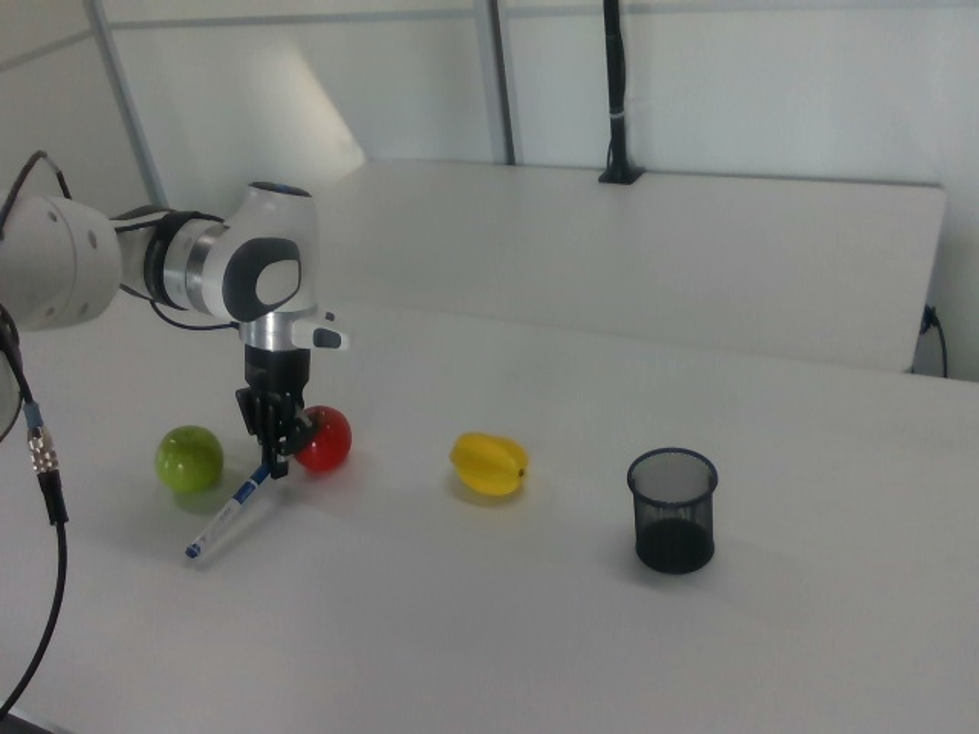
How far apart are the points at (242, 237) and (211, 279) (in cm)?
5.2
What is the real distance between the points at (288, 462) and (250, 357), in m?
0.150
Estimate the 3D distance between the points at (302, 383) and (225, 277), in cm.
20.6
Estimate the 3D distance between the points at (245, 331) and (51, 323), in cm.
32.9
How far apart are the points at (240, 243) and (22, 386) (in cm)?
34.2
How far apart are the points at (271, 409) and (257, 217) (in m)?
0.242
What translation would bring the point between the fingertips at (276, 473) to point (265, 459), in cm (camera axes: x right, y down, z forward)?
-1.1, -1.8, -1.0
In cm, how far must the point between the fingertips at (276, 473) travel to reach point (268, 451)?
3.0
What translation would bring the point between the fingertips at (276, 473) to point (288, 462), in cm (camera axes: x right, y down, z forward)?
1.9, -1.5, -1.8
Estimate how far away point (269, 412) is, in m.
1.099
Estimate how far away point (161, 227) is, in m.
0.958
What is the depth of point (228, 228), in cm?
95.0
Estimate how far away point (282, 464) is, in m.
1.133
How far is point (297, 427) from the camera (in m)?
1.079
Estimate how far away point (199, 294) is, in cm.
93.9
